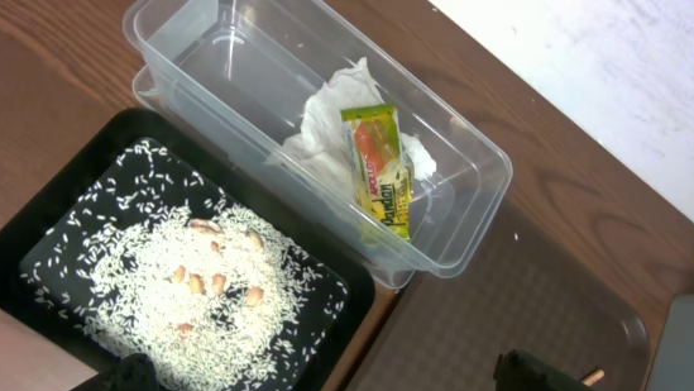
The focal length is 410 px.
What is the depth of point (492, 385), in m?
0.429
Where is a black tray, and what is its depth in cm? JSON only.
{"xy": [19, 246], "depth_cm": 32.8}
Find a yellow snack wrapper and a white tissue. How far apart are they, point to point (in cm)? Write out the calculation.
Yellow snack wrapper: pixel (384, 170), depth ≈ 39.6 cm
White tissue: pixel (316, 147), depth ≈ 40.4 cm
Gap in the image plane ≈ 7.0 cm
Depth gap = 40.4 − 39.6 = 0.8 cm
Total distance = √(gap in the image plane² + depth gap²) = √(7.0² + 0.8²) = 7.0 cm
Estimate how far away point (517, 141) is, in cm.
50.9
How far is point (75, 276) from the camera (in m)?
0.339
